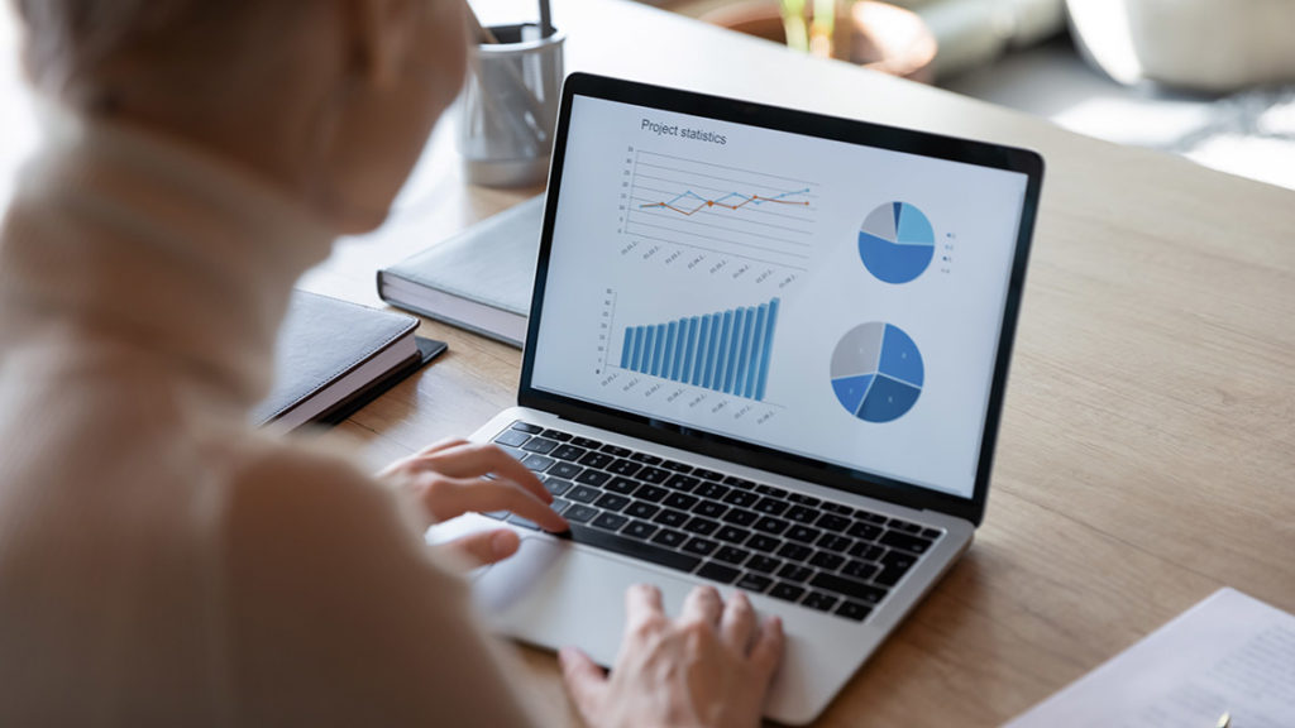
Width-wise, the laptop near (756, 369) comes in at 32 cm.
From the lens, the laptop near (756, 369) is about 109 cm away.
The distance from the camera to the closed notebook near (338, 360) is 119 cm.
